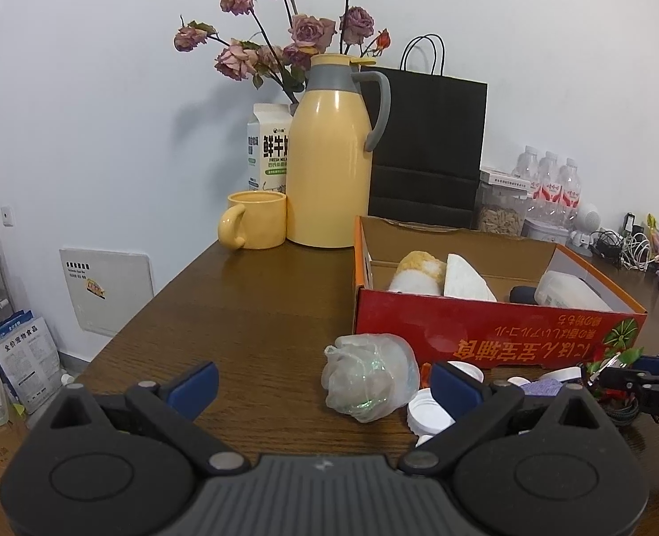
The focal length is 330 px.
Out of the red cardboard box at (496, 336) and the black paper bag at (429, 145), which is closer in?
The red cardboard box.
How much distance separates the camera from the yellow thermos jug at (331, 163), in cm?
Looks like 47.8 centimeters.
Distance from camera: which is greater, the surface at (560, 61) or the surface at (62, 126)?
The farther one is the surface at (62, 126).
From this vantage point, how far off is the surface at (355, 443), in cm?
The camera is 19.6 centimeters from the surface at (355, 443).
Give me the depth of the surface at (338, 101). Report lengths in cm.
Close to 45.6 centimeters.
Determine whether the surface at (82, 89) or the surface at (234, 274) is closer to the camera.
Closer: the surface at (234, 274)
